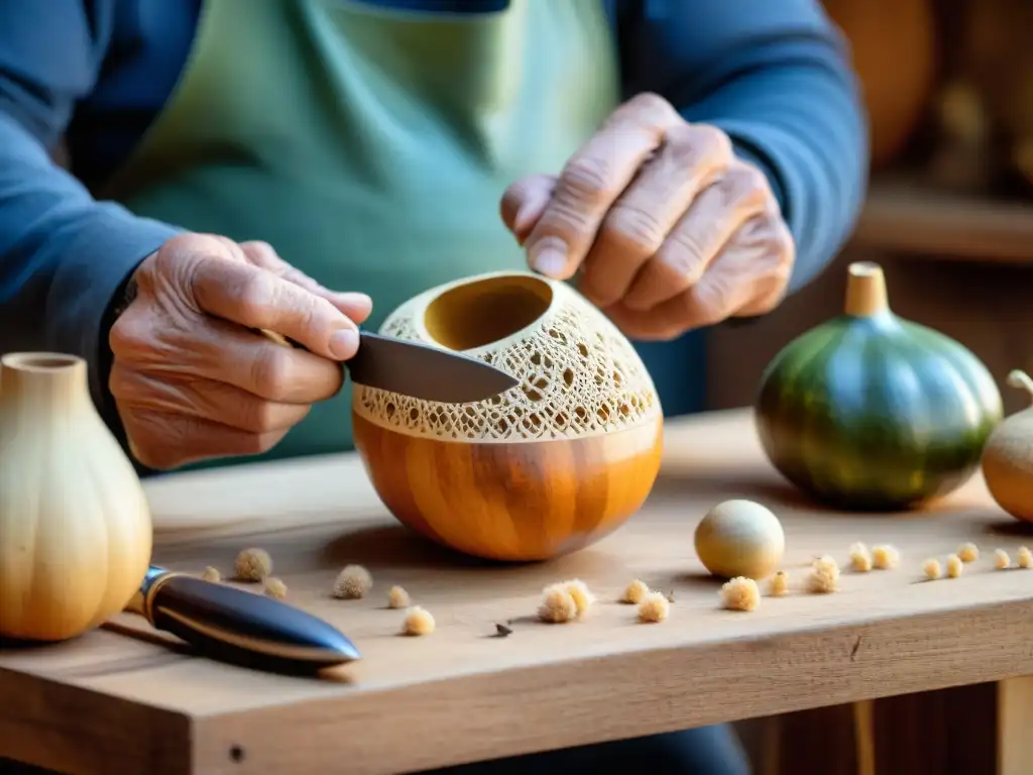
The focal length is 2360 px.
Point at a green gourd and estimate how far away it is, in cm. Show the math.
Pixel: (876, 407)
Edge pixels: (761, 389), (996, 424)
Apparent span = sqrt((996 - 761)^2 + (424 - 389)^2) = 238 px
Real span ≈ 10.6 cm
Distance = focal length * real span / apparent span = 2360 * 10.6 / 238 = 105.1 cm
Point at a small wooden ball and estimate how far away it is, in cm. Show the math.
Pixel: (739, 541)
Edge pixels: (694, 537), (784, 544)
Apparent span = sqrt((784 - 694)^2 + (544 - 537)^2) = 90 px
Real span ≈ 3.7 cm
Distance = focal length * real span / apparent span = 2360 * 3.7 / 90 = 97.0 cm
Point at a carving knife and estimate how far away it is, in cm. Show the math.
Pixel: (420, 370)
Edge pixels: (260, 333), (514, 386)
Apparent span = sqrt((514 - 260)^2 + (386 - 333)^2) = 259 px
Real span ≈ 10.4 cm
Distance = focal length * real span / apparent span = 2360 * 10.4 / 259 = 94.8 cm
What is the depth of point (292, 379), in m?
0.976
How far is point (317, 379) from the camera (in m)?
0.982
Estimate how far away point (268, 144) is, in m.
1.283
